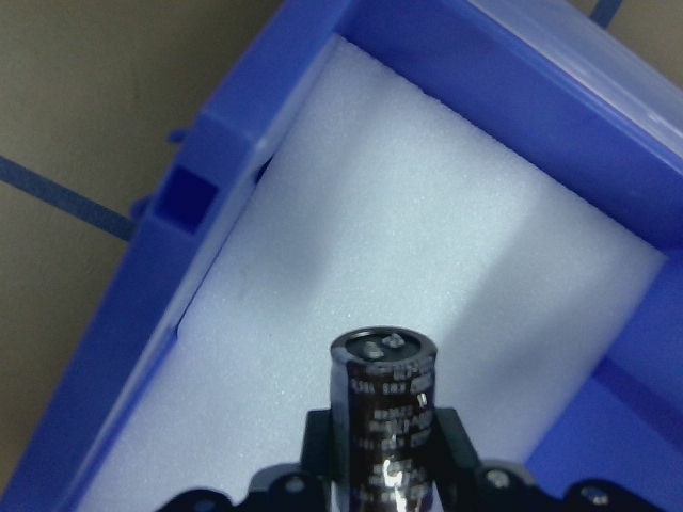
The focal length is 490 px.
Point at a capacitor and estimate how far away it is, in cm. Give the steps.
Pixel: (382, 365)
Opposite edges: (333, 419), (432, 419)
Apparent size = 432 - 333 = 99 px
Real size ≈ 2.7 cm
Distance = focal length * real size / apparent size = 490 * 2.7 / 99 = 13.4 cm
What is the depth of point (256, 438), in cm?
26.0
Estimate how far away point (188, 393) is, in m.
0.251
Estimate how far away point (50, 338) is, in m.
0.243
